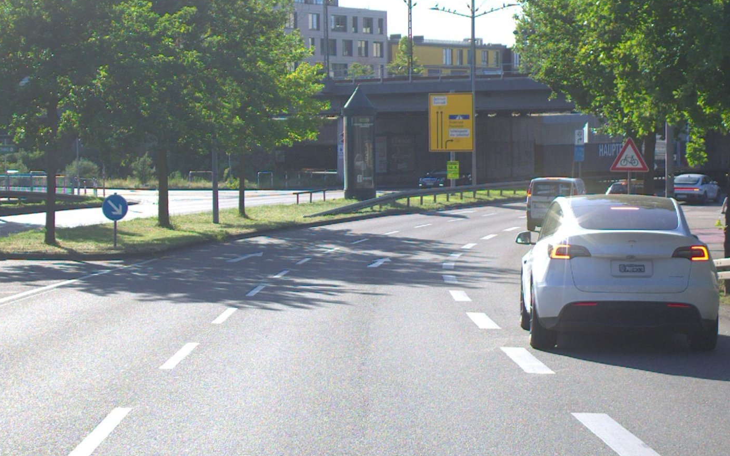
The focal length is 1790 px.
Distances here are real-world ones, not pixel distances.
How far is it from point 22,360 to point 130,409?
13.1 feet

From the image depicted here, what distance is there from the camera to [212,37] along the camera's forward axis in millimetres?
50370

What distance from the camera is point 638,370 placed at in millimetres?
16929

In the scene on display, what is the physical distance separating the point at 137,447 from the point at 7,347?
24.8ft

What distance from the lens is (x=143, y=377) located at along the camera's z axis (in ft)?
51.0

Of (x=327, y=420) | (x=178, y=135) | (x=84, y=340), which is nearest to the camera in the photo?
(x=327, y=420)

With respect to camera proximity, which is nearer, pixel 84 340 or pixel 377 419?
pixel 377 419

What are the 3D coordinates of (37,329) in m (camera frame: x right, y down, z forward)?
(-3.77, 1.16, 20.59)

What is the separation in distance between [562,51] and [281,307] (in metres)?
17.1

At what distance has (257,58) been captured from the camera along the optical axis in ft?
172

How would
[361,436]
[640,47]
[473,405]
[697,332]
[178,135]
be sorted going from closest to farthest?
[361,436]
[473,405]
[697,332]
[640,47]
[178,135]

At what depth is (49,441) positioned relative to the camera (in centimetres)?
1148

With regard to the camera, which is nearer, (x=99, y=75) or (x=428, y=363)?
(x=428, y=363)

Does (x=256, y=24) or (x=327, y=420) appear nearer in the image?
(x=327, y=420)

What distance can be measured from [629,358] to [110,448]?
8270 millimetres

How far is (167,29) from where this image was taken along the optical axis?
4156 centimetres

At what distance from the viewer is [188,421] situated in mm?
12481

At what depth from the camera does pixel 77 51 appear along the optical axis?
130ft

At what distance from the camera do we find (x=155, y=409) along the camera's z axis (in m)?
13.3

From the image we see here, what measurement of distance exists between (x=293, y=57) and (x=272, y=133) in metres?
6.46

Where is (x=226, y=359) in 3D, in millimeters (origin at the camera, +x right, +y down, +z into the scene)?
(-1354, 1270, 17403)

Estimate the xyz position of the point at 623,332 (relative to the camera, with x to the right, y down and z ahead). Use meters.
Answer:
(2.48, 1.00, 17.22)

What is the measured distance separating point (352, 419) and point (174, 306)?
507 inches
